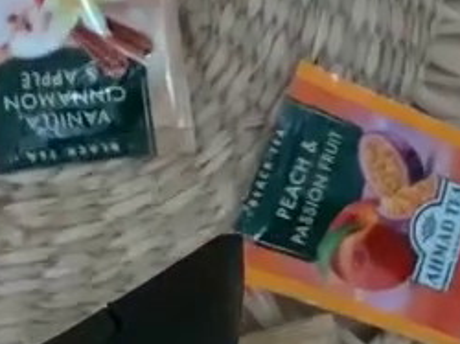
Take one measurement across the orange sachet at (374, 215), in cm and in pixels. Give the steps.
True span ≈ 6.5 cm
Edge pixels: (342, 313), (410, 109)
Span in pixels = √((410 − 342)² + (313 − 109)²) = 215 px
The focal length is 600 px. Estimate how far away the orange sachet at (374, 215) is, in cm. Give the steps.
Depth = focal length × true span / span in pixels = 600 × 6.5 / 215 = 18.1 cm
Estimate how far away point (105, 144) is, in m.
0.161
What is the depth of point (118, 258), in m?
0.165
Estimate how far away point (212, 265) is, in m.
0.090
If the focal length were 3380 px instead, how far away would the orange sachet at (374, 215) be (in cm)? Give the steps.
Depth = focal length × true span / span in pixels = 3380 × 6.5 / 215 = 102.2 cm
